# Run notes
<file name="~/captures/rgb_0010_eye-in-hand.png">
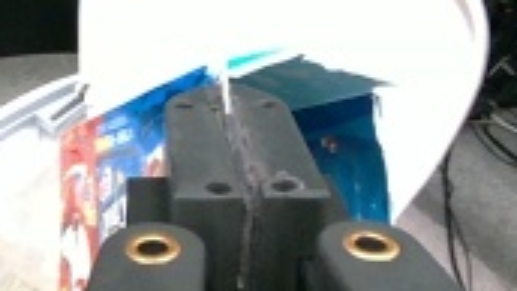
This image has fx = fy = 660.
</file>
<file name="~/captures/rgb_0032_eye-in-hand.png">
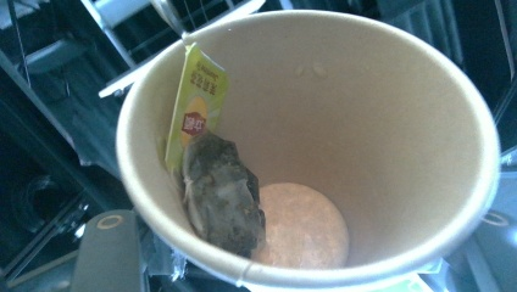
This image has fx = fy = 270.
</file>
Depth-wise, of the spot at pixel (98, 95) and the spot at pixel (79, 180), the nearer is the spot at pixel (79, 180).
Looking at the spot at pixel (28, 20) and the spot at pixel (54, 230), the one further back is the spot at pixel (28, 20).
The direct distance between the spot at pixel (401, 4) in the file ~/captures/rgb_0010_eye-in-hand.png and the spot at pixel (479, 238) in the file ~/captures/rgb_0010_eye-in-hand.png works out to 1534 millimeters.
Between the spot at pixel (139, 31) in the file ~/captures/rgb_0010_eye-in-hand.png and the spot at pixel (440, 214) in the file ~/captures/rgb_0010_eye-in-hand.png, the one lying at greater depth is the spot at pixel (440, 214) in the file ~/captures/rgb_0010_eye-in-hand.png.
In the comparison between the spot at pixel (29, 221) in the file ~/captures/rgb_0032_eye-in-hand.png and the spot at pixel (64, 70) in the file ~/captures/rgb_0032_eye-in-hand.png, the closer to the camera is the spot at pixel (29, 221) in the file ~/captures/rgb_0032_eye-in-hand.png.
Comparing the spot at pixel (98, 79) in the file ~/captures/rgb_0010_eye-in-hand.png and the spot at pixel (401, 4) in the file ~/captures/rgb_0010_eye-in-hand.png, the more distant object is the spot at pixel (98, 79) in the file ~/captures/rgb_0010_eye-in-hand.png.
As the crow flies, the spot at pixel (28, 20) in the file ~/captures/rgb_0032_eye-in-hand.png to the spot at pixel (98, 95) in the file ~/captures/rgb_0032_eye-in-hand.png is 523 millimeters.
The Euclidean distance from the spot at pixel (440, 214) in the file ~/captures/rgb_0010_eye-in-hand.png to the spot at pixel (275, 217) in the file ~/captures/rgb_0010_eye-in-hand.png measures 1684 millimeters.
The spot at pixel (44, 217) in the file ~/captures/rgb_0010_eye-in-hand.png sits 301 millimeters from the camera.
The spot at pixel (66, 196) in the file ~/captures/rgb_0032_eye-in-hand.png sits 1075 millimeters from the camera.
